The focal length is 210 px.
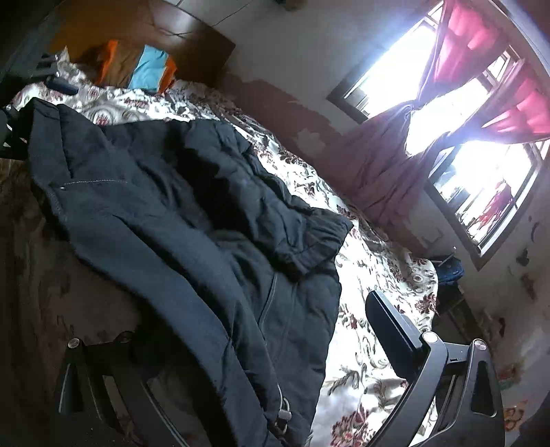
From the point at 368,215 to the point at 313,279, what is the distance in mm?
1045

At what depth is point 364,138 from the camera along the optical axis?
112.1cm

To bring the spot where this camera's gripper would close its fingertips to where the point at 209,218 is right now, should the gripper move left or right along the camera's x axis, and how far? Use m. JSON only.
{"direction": "left", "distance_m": 0.103}

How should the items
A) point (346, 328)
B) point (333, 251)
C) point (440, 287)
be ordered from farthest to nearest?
point (440, 287) > point (333, 251) > point (346, 328)

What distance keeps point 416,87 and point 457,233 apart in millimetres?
1061

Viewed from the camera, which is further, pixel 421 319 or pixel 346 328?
pixel 421 319

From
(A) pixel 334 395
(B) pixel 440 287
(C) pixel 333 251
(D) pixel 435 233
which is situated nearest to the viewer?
(A) pixel 334 395

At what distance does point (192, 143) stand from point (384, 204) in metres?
1.160

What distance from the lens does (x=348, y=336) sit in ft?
1.002

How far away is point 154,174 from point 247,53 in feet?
4.958

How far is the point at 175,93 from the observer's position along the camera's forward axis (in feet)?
2.953

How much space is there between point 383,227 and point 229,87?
1.468 meters

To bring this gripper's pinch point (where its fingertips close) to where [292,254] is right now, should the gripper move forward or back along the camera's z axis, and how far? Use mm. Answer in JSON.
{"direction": "forward", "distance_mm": 216}

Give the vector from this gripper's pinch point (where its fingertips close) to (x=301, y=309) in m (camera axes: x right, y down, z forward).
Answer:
(0.033, 0.069, 0.145)

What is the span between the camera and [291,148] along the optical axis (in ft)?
4.300

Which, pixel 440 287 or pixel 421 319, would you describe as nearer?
pixel 421 319

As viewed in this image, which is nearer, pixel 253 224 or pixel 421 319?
pixel 253 224

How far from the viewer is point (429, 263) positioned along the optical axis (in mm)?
1026

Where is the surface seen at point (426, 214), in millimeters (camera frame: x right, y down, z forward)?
(1006, -117, 1154)

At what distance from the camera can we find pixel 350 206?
3.769 ft

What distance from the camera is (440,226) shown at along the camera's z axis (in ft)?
3.741

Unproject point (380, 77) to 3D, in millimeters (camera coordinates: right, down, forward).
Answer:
(690, -1029, 997)

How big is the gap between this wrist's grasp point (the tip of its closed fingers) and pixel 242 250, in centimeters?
16.2

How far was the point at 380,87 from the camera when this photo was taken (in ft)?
3.395

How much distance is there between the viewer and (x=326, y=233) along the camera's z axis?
1.475 ft

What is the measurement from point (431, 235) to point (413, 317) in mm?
719

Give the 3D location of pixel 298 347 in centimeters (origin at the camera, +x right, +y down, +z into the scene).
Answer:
(2.6, 14.0, 22.8)
